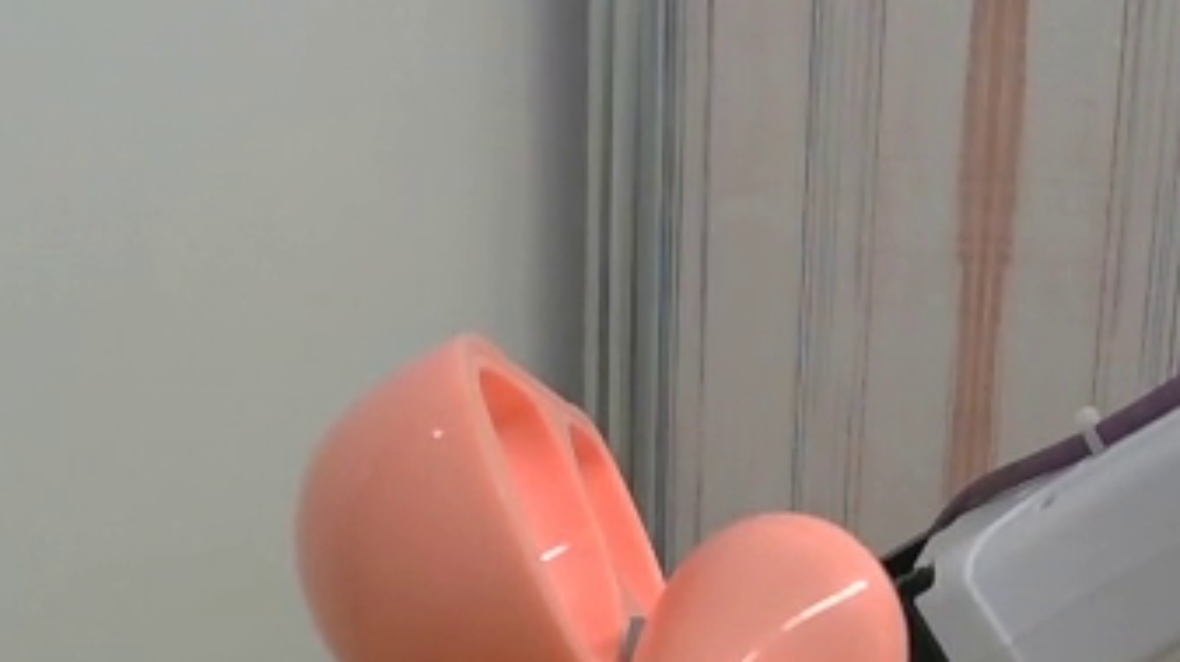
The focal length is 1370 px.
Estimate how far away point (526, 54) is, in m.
0.910
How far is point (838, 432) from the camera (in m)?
0.877
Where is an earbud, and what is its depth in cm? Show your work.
Position in the image: (772, 649)
Edge pixels: (642, 637), (905, 637)
Span in pixels = 905 - 642 = 263 px
Actual span ≈ 1.4 cm
Depth = focal length × actual span / span in pixels = 1370 × 1.4 / 263 = 7.3 cm
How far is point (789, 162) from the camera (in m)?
0.866
